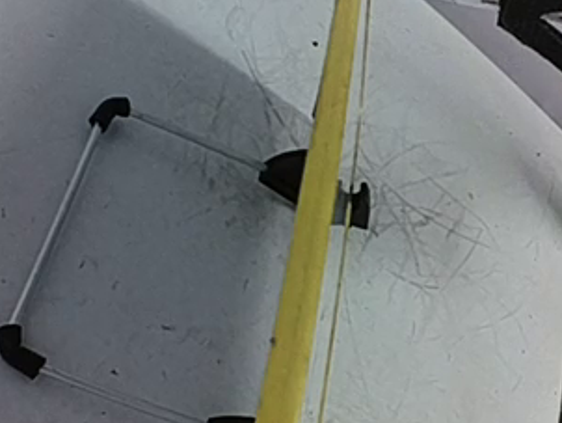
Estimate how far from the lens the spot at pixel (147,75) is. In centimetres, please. Close to 37 centimetres.
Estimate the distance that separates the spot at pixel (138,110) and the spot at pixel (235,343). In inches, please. It comes to 6 inches.
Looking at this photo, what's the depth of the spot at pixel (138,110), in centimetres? 35 centimetres, roughly.
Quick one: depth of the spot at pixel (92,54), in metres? It's about 0.35 metres away.
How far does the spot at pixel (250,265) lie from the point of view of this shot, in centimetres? Looks like 34 centimetres.
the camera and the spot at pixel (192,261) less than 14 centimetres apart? No
